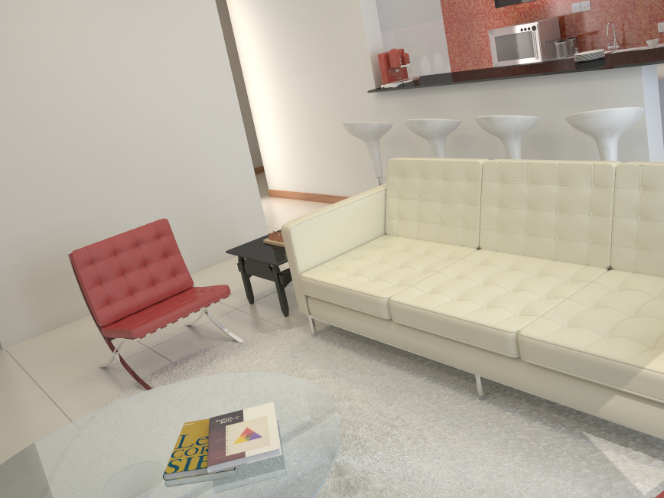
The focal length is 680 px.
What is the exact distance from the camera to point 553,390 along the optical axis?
2.80 m

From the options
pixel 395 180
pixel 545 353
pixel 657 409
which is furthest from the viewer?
pixel 395 180

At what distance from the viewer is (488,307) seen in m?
3.14

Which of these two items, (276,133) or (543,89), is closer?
(543,89)

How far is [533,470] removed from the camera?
269 cm

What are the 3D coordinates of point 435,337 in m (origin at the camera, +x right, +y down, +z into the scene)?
(0.49, 0.42, 3.29)

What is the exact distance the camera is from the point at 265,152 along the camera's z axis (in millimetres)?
8258

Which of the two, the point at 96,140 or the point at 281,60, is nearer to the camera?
the point at 96,140

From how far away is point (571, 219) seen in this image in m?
3.39

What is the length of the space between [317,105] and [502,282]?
4228 mm

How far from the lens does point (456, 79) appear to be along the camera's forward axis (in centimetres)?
563

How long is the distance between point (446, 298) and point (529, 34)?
5604mm

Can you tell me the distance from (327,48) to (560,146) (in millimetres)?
2707

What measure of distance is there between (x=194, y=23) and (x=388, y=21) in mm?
1961

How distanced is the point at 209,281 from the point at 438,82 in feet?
8.42

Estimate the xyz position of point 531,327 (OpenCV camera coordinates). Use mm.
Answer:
(824, 324, 2862)

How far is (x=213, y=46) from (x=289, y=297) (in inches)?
95.8

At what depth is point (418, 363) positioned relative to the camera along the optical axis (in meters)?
3.67

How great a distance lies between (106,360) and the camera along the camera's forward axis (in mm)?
4534

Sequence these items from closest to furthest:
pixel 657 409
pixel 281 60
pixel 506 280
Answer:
pixel 657 409, pixel 506 280, pixel 281 60

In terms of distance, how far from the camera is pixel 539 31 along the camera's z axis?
779cm

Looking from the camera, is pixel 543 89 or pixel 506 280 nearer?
pixel 506 280

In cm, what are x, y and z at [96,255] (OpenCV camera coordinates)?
(-148, 4, 423)
